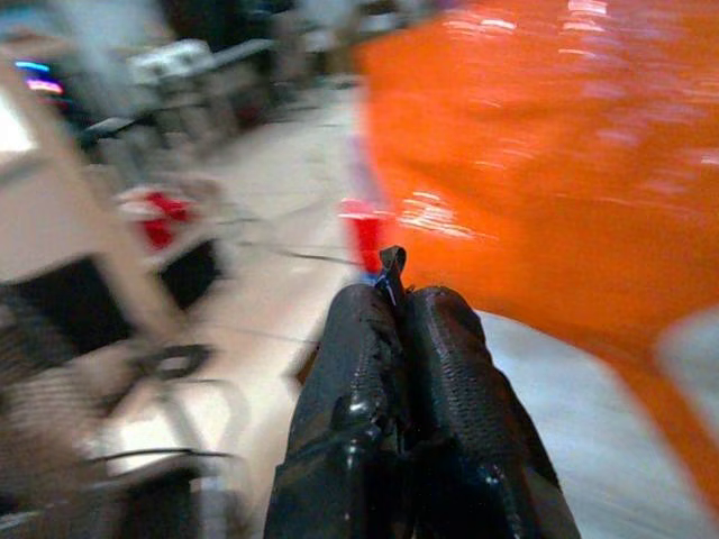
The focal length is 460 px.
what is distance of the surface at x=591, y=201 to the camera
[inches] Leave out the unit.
4.5

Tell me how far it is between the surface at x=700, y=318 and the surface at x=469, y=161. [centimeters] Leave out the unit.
7.1

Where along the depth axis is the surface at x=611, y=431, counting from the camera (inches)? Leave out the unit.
5.8

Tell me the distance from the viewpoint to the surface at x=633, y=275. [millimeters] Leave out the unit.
115

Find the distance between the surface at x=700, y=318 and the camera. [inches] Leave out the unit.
4.3

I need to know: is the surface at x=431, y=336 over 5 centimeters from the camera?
Yes

